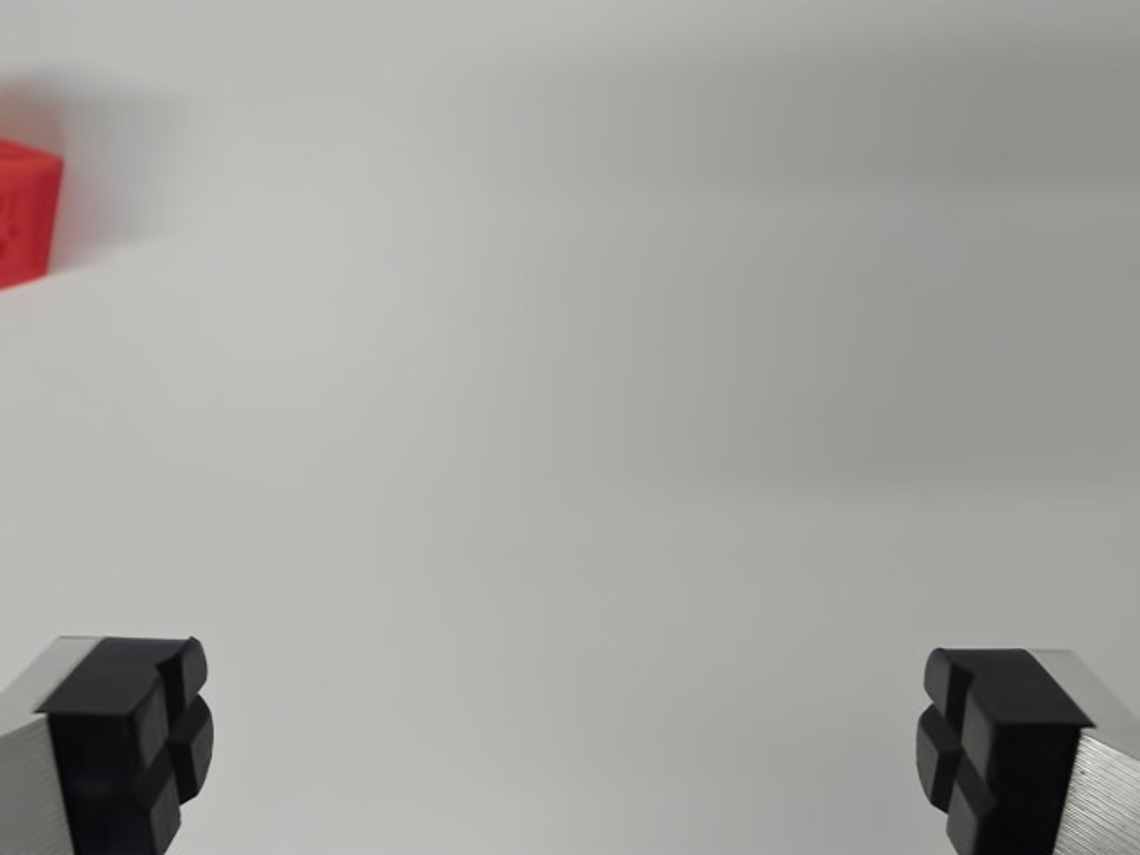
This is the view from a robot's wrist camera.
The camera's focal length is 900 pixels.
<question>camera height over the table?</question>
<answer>40.1 cm</answer>
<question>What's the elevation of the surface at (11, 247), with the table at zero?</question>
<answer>2.9 cm</answer>
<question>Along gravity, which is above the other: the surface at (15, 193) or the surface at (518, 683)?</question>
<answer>the surface at (15, 193)</answer>
